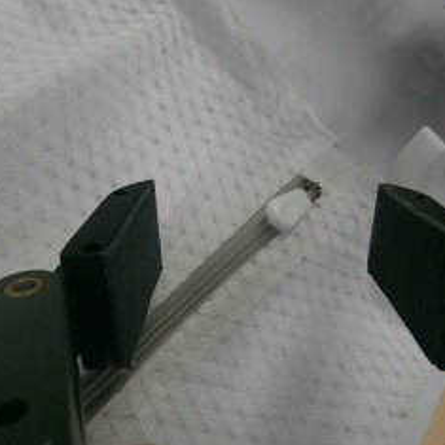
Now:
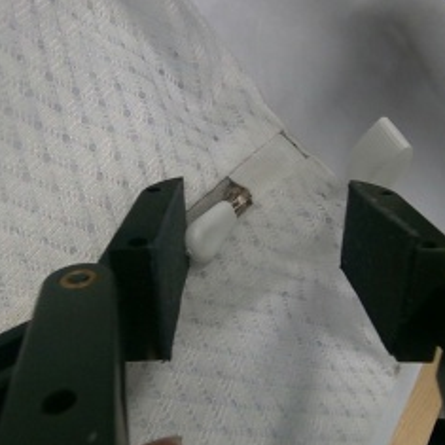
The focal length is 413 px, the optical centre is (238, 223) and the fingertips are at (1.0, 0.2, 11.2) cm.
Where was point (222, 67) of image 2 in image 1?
[287, 94]
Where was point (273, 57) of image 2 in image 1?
[327, 85]
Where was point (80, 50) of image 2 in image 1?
[182, 86]
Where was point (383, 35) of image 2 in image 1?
[420, 63]
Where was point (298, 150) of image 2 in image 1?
[350, 160]
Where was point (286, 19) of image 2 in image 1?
[337, 54]
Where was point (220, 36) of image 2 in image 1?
[285, 71]
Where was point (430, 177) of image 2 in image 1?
out of view
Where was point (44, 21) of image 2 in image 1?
[159, 67]
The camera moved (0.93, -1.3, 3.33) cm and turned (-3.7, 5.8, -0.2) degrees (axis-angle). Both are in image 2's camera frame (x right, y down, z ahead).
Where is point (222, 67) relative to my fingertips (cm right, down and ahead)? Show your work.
Same point in image 1: (287, 94)
Lens distortion: small
Corrected for the turn = (287, 94) rotated by (3.7, -5.8, 0.2) degrees = (246, 65)
Shift in x = 246 - 222 = 24 px
Pixels from centre = 246 - 238 = 8 px
Depth = (focal length * move right - pixels from centre * move ahead) / shift = (413 * 0.93 - 8 * 3.33) / 24 = (384.09 - 26.64) / 24 = 357.45 / 24 = 14.9 cm
Right of the camera = (x - centre x) * depth / focal length = (222 - 238) * 14.9 / 413 = -0.6 cm
Down from the camera = (y - centre y) * depth / focal length = (67 - 223) * 14.9 / 413 = -5.6 cm
Offset = (right, down, depth) - fingertips = (-0.6, -5.6, 14.9) - (1.0, 0.2, 11.2) = (-1.6, -5.8, 3.7) cm
Between the fingers? no
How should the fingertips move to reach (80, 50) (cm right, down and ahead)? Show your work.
Same point in image 1: (182, 86)
Lens distortion: small
Corrected for the turn = (182, 86) rotated by (3.7, -5.8, 0.2) degrees = (137, 52)
Shift in x = 137 - 80 = 57 px
Pixels from centre = 137 - 238 = -101 px
Depth = (focal length * move right - pixels from centre * move ahead) / shift = (413 * 0.93 - (-101) * 3.33) / 57 = (384.09 - (-336.33)) / 57 = 720.42 / 57 = 12.6 cm
Right of the camera = (x - centre x) * depth / focal length = (80 - 238) * 12.6 / 413 = -4.8 cm
Down from the camera = (y - centre y) * depth / focal length = (50 - 223) * 12.6 / 413 = -5.3 cm
Offset = (right, down, depth) - fingertips = (-4.8, -5.3, 12.6) - (1.0, 0.2, 11.2) = (-5.8, -5.5, 1.4) cm
Between the fingers? no
